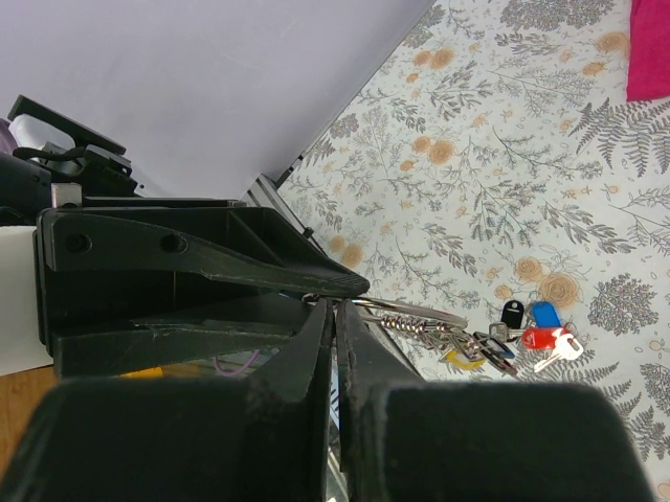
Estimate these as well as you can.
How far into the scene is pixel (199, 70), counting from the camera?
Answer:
Roughly 67.5 centimeters from the viewpoint.
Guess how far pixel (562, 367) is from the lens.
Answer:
Somewhere near 41.7 centimeters.
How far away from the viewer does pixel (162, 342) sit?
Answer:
About 16.6 centimeters from the camera.
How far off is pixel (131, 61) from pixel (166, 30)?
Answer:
That's roughly 7.2 centimeters.
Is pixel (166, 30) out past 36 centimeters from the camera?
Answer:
Yes.
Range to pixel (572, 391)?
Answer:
Roughly 3.4 centimeters from the viewpoint.
